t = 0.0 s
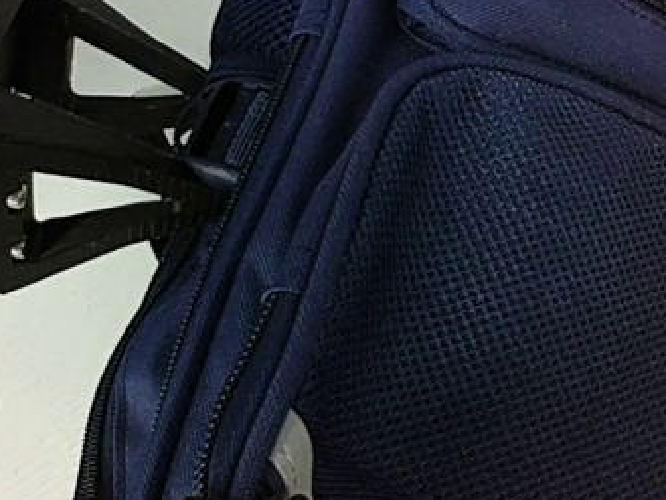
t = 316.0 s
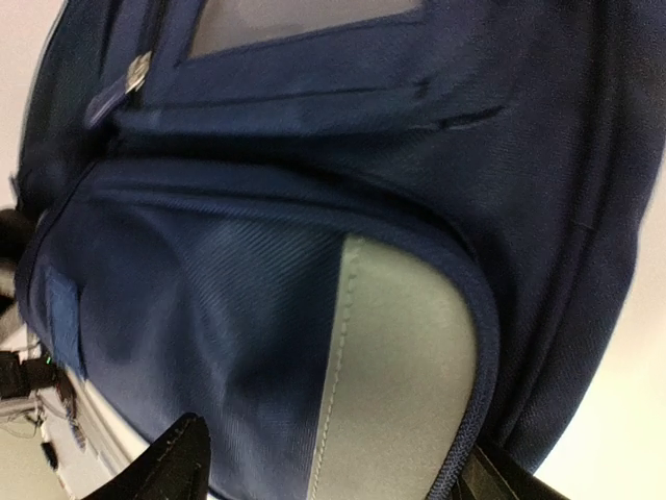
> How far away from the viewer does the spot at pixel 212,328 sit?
4.3 in
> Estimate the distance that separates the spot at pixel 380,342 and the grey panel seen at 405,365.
0.3 in
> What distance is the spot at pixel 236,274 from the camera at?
4.1 in
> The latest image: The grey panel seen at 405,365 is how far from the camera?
3.0 in
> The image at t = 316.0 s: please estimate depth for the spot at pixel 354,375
3.3 in
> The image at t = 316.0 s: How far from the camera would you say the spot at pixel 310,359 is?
3.6 in
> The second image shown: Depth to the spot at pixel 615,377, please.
5.0 in
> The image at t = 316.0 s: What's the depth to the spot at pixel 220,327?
4.2 in
